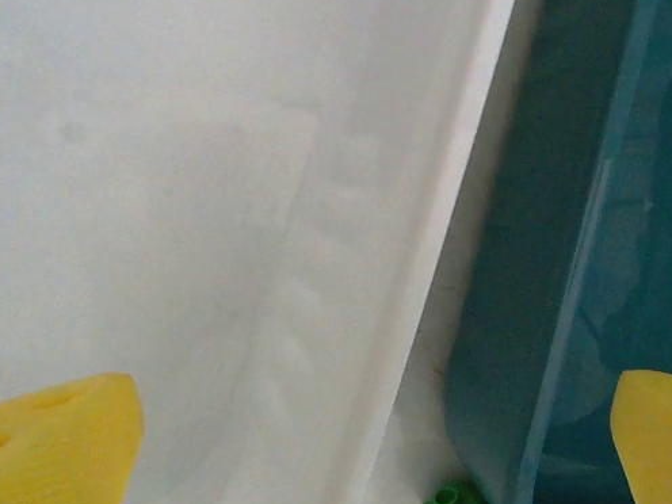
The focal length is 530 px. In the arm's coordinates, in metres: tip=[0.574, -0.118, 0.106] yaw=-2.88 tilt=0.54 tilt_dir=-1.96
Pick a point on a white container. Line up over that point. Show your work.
White container: at (218, 79)
Going straight down, the gripper lands at: (290, 306)
Error right in the picture ~ -0.021 m
Error up in the picture ~ 0.068 m
Picture right, in the arm's axes = (cos(yaw), sin(yaw)) = (cos(-2.88), sin(-2.88)) = (-0.966, -0.259)
Picture up, in the arm's axes = (-sin(yaw), cos(yaw)) = (0.259, -0.966)
Move = error right * picture right + error up * picture up = -0.021 * (-0.966, -0.259) + 0.068 * (0.259, -0.966) = (0.038, -0.060) m
Goal = tip + move = (0.574, -0.118) + (0.038, -0.060) = (0.612, -0.178) m
Distance to move = sqrt(0.038**2 + (-0.060)**2) = 0.071 m
Already lined up (within 0.02 m)? 0.071 >= 0.02, so no
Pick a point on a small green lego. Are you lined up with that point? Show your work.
Small green lego: at (458, 503)
Going straight down, the gripper lands at: (290, 306)
Error right in the picture ~ 0.058 m
Error up in the picture ~ -0.077 m
Picture right, in the arm's axes = (cos(yaw), sin(yaw)) = (cos(-2.88), sin(-2.88)) = (-0.966, -0.259)
Picture up, in the arm's axes = (-sin(yaw), cos(yaw)) = (0.259, -0.966)
Move = error right * picture right + error up * picture up = 0.058 * (-0.966, -0.259) + (-0.077) * (0.259, -0.966) = (-0.076, 0.059) m
Goal = tip + move = (0.574, -0.118) + (-0.076, 0.059) = (0.498, -0.059) m
Distance to move = sqrt((-0.076)**2 + 0.059**2) = 0.096 m
Lined up (within 0.02 m)? 0.096 >= 0.02, so no
